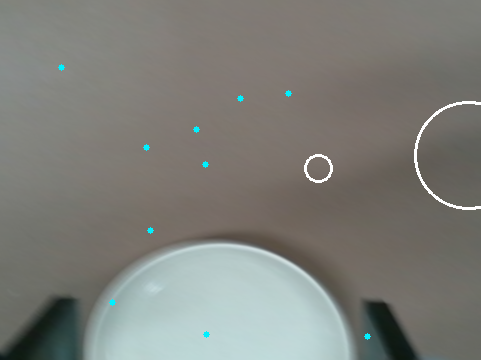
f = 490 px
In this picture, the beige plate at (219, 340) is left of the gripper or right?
left
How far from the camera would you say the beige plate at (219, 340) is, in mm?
377
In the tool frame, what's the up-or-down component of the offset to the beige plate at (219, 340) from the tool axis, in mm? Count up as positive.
-125
